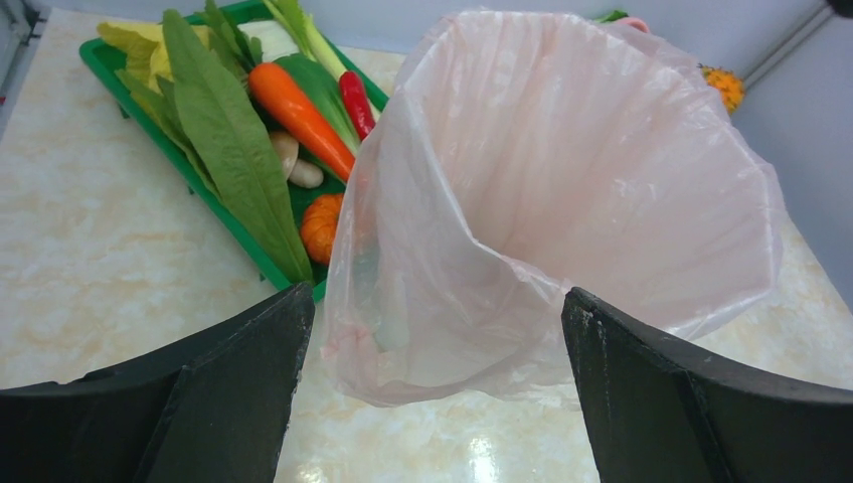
measured depth of the carrot near (274, 88) = 432 mm
remaining stroke from fingertips to the red chilli = 355 mm
the red chilli left/right from fingers = Left 92 mm
the carrot near (274, 88) lateral side relative to the gripper = Left
